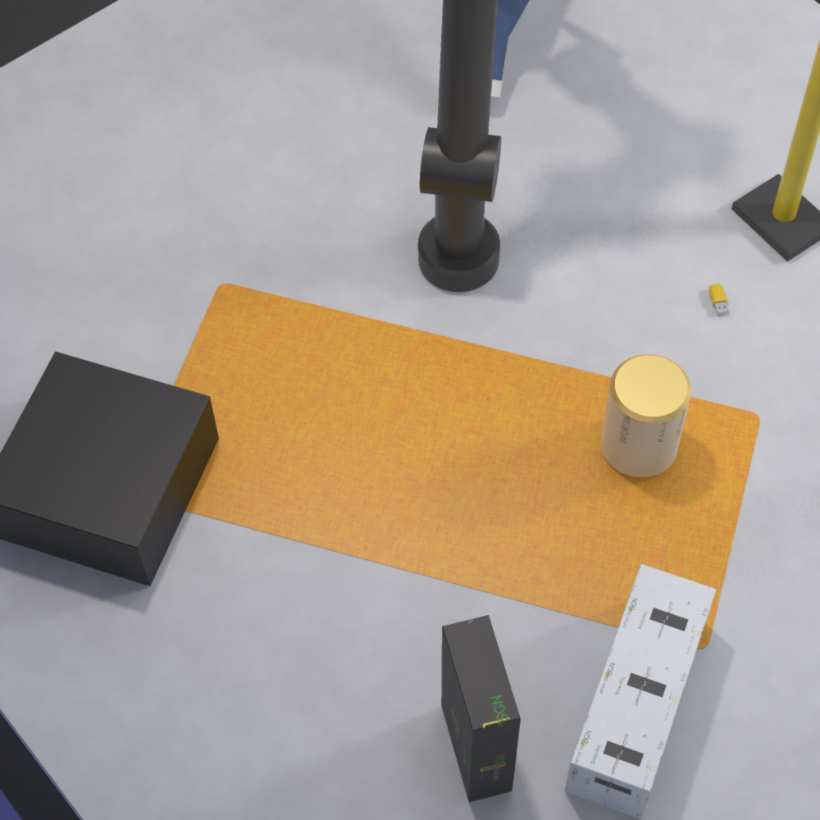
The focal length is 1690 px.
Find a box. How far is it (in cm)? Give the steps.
Pixel: (640, 691)
Edges: (601, 804), (677, 577)
Apparent span = √((677 - 601)² + (804 - 577)²) = 239 px
Real span ≈ 20.7 cm
Depth = focal length × real span / apparent span = 1690 × 20.7 / 239 = 146.4 cm
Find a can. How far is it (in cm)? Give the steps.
Pixel: (644, 415)
Edges: (606, 408), (683, 423)
Apparent span = √((683 - 606)² + (423 - 408)²) = 78 px
Real span ≈ 7.1 cm
Depth = focal length × real span / apparent span = 1690 × 7.1 / 78 = 153.8 cm
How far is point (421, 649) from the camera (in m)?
1.527
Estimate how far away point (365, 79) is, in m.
1.885
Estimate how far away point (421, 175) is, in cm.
159.8
